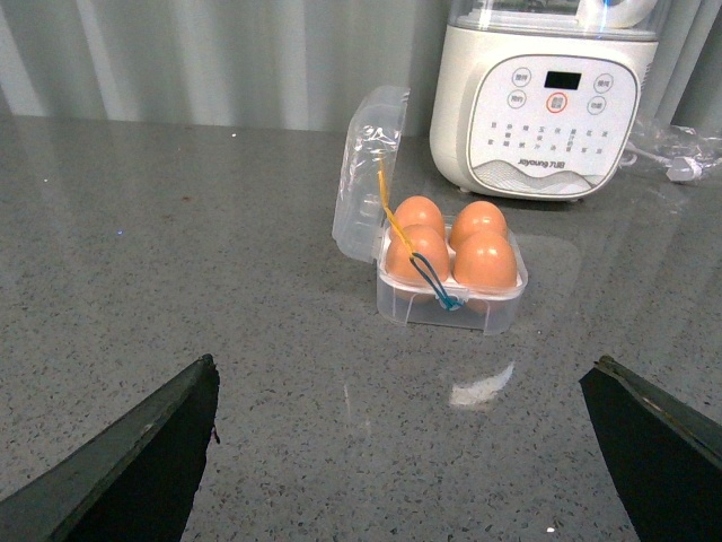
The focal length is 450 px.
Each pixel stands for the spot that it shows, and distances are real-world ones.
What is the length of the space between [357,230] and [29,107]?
0.74 m

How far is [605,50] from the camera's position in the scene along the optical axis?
397 millimetres

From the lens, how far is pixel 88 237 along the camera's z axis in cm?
39.8

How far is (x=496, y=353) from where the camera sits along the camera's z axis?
0.29 m

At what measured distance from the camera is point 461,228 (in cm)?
33.3

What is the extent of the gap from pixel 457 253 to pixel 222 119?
22.00 inches

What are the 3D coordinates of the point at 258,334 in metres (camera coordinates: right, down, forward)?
(-0.067, 0.038, 0.296)

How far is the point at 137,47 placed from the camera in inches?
26.32

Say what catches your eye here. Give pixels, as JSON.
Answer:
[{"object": "wire", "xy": [434, 283]}]

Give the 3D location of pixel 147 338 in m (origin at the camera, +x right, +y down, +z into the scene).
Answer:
(-0.138, 0.039, 0.289)

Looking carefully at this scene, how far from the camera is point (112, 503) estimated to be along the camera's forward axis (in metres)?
0.06

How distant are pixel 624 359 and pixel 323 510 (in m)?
0.22

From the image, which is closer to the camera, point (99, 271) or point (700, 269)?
point (99, 271)

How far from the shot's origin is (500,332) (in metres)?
0.31

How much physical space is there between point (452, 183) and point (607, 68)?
184 mm

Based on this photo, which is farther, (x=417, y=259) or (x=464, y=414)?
(x=417, y=259)

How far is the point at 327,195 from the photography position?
0.50 m

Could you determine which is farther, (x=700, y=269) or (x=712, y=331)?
(x=700, y=269)
